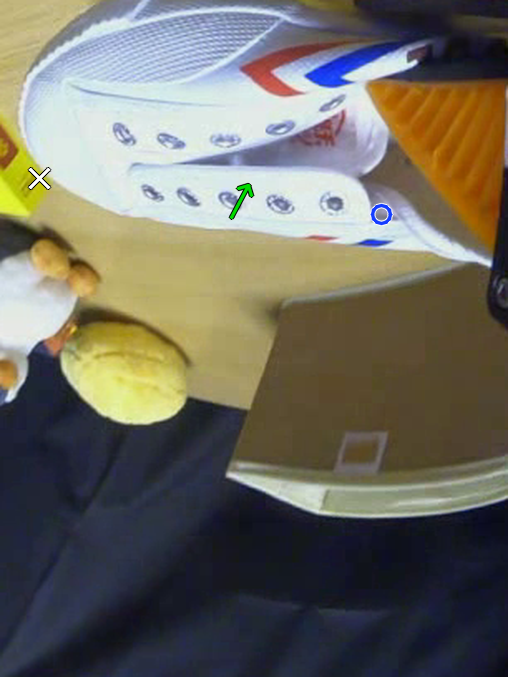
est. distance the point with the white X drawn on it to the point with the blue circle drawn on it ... 0.404 m
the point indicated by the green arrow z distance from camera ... 0.162 m
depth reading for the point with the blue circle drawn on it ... 0.156 m
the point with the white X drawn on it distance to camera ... 0.444 m
